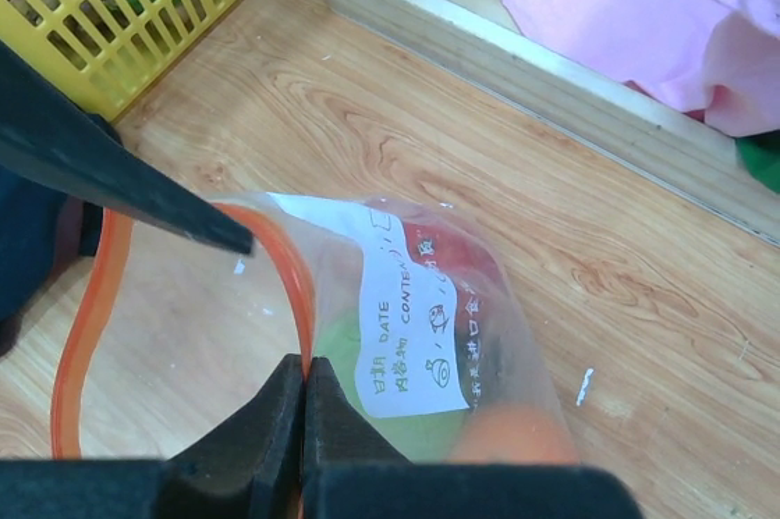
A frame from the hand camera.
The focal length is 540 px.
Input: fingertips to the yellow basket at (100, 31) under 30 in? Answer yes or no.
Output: yes
